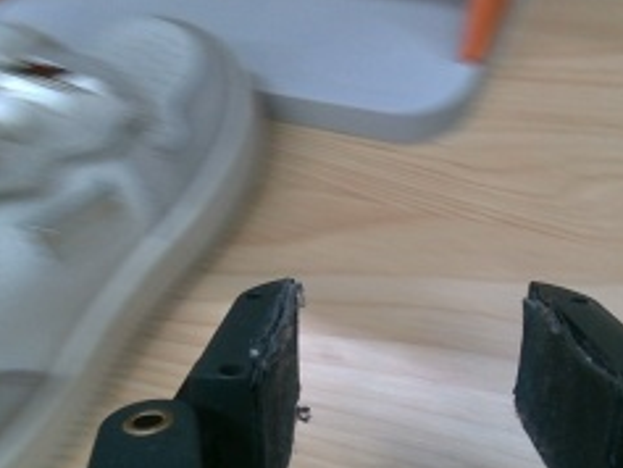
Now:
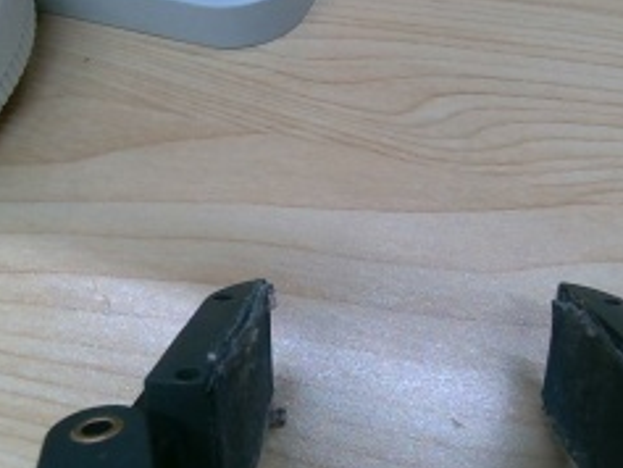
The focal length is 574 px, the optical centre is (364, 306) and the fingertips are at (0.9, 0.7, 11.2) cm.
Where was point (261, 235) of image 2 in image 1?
[445, 302]
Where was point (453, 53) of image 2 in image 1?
[602, 141]
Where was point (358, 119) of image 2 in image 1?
[522, 202]
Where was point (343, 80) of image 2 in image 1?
[506, 168]
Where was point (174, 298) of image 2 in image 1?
[382, 354]
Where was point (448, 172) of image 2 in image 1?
[601, 248]
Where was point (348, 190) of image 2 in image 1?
[514, 264]
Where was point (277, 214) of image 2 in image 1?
[457, 285]
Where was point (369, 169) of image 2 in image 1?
[532, 246]
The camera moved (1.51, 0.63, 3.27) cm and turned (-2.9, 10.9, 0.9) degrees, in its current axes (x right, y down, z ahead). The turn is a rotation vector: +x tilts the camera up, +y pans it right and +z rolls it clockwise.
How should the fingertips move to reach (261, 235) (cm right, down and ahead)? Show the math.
Same point in image 1: (445, 302)
Lens distortion: small
Without the rotation = (445, 302) rotated by (2.9, -10.9, -0.9) degrees = (335, 273)
Parallax in x = 335 - 261 = 74 px
Pixels from centre = 335 - 364 = -29 px
Depth = (focal length * move right - pixels from centre * move ahead) / parallax = (574 * 1.51 - (-29) * 3.27) / 74 = (866.74 - (-94.83)) / 74 = 961.57 / 74 = 13.0 cm
Right of the camera = (x - centre x) * depth / focal length = (261 - 364) * 13.0 / 574 = -2.3 cm
Down from the camera = (y - centre y) * depth / focal length = (235 - 306) * 13.0 / 574 = -1.6 cm
Offset = (right, down, depth) - fingertips = (-2.3, -1.6, 13.0) - (0.9, 0.7, 11.2) = (-3.2, -2.3, 1.8) cm
Between the fingers? no
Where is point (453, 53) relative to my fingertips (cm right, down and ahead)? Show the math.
Same point in image 1: (602, 141)
Lens distortion: small
Without the rotation = (602, 141) rotated by (2.9, -10.9, -0.9) degrees = (482, 117)
Parallax in y = 117 - 53 = 64 px
Pixels from centre = 117 - 306 = -189 px
Depth = (focal length * move down - pixels from centre * move ahead) / parallax = (574 * 0.63 - (-189) * 3.27) / 64 = (361.62 - (-618.03)) / 64 = 979.65 / 64 = 15.3 cm
Right of the camera = (x - centre x) * depth / focal length = (453 - 364) * 15.3 / 574 = 2.4 cm
Down from the camera = (y - centre y) * depth / focal length = (53 - 306) * 15.3 / 574 = -6.7 cm
Offset = (right, down, depth) - fingertips = (2.4, -6.7, 15.3) - (0.9, 0.7, 11.2) = (1.5, -7.4, 4.1) cm
Between the fingers? no
